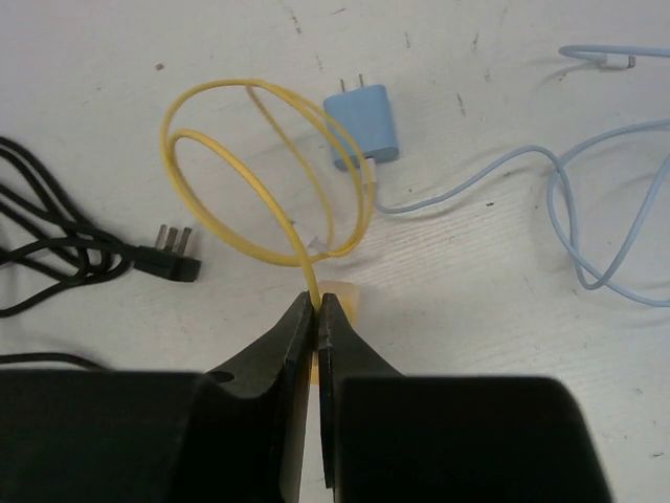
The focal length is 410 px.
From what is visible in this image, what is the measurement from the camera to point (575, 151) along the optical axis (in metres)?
0.255

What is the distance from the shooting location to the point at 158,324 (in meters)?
0.306

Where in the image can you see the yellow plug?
[344,301]

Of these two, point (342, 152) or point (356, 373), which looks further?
point (342, 152)

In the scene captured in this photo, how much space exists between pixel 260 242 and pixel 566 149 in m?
0.211

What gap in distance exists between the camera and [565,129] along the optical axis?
25.7 centimetres

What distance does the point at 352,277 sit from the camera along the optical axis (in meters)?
0.279

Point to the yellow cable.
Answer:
(308,272)

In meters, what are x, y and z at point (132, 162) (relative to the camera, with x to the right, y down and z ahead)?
(-0.158, -0.074, 0.317)

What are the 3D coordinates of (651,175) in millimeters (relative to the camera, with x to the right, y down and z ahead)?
(192, -50, 246)

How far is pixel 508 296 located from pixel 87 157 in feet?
1.089

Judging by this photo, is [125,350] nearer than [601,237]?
No

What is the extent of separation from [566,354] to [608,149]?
5.10 inches

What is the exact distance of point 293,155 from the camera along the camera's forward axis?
11.47 inches

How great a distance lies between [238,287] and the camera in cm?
29.5

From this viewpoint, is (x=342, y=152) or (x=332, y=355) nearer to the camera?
(x=332, y=355)

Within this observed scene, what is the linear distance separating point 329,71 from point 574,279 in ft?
0.700

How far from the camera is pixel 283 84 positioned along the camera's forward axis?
296 millimetres

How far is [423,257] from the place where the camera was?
0.270m
